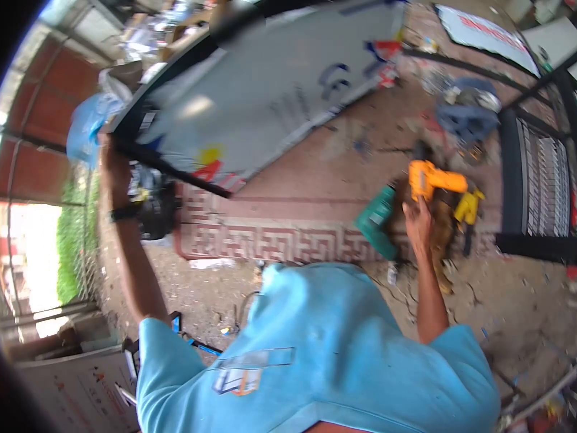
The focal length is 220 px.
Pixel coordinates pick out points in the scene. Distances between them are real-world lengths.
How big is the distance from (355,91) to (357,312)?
574 millimetres

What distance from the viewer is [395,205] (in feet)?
1.83

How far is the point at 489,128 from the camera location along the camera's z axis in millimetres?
443

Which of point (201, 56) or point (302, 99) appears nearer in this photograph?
point (201, 56)

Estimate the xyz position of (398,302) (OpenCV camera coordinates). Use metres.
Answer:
(0.699, 0.571, 1.237)

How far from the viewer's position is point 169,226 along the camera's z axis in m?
0.71

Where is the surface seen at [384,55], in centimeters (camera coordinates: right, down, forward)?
(25.4, -45.5, 45.5)

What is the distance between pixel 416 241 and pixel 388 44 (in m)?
0.53

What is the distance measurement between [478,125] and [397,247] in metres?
0.48

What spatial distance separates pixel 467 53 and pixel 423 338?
1086 mm

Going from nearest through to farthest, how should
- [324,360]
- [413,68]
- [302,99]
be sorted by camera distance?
[324,360]
[302,99]
[413,68]

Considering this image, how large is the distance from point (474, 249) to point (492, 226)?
0.11m

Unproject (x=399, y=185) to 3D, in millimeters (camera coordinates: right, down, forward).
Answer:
(303, -85, 551)

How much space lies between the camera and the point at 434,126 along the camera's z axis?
1.827ft

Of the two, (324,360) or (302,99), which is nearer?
(324,360)

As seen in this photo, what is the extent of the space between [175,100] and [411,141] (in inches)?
25.01

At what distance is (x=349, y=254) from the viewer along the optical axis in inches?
23.97

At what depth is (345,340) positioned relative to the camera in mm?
215

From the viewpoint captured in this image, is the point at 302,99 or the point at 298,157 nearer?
the point at 302,99

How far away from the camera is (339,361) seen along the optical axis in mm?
181

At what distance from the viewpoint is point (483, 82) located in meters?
0.44

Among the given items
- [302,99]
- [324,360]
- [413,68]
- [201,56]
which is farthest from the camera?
[413,68]

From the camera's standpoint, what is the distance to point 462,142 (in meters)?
0.54
